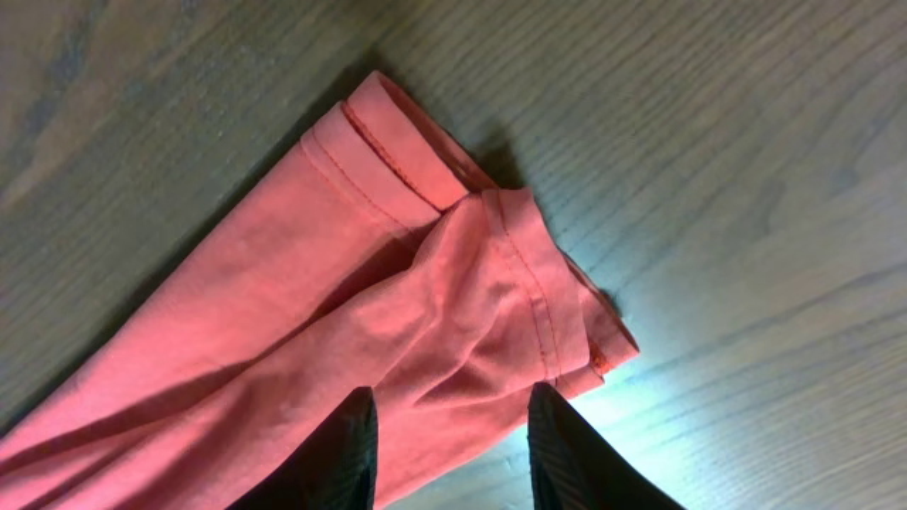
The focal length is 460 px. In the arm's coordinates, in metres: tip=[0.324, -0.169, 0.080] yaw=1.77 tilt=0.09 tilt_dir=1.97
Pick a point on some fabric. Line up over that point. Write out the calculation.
Fabric: at (383, 278)
Spot straight below the gripper: (432, 267)
Gap right in the image ~ -0.019 m
Gap up in the image ~ -0.008 m
Image right, in the arm's axes = (cos(yaw), sin(yaw)) = (cos(1.77), sin(1.77)) = (-0.198, 0.980)
Image up, in the arm's axes = (-sin(yaw), cos(yaw)) = (-0.980, -0.198)
Move = gap right * image right + gap up * image up = -0.019 * (-0.198, 0.980) + (-0.008) * (-0.980, -0.198) = (0.012, -0.017) m
Goal = tip + move = (0.324, -0.169) + (0.012, -0.017) = (0.336, -0.186) m
Distance to move = sqrt(0.012**2 + (-0.017)**2) = 0.021 m
Lined up already (within 0.02 m)? 0.021 >= 0.02, so no
